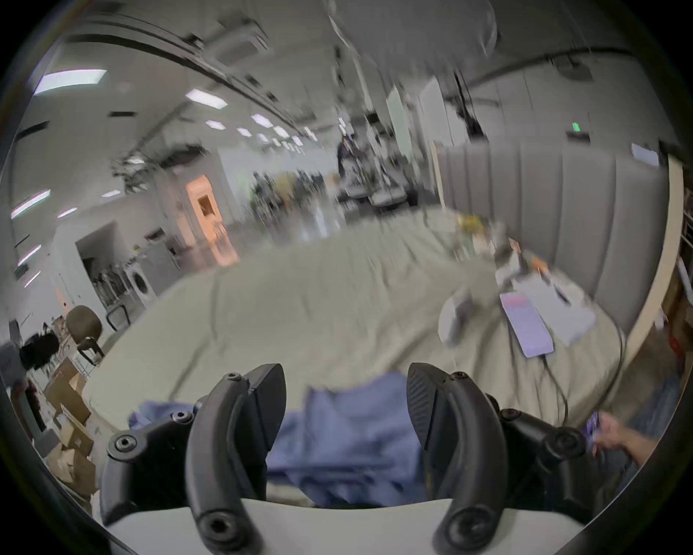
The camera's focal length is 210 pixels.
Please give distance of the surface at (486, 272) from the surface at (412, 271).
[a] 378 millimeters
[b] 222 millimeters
b
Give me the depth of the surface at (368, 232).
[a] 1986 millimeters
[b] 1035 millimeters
b
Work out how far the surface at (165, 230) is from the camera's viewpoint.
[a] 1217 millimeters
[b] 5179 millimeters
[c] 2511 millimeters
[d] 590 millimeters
b
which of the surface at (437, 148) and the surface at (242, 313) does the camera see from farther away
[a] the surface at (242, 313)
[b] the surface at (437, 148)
b
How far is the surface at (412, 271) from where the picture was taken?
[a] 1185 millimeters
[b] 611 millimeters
b
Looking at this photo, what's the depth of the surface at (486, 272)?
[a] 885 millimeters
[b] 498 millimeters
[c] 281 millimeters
b
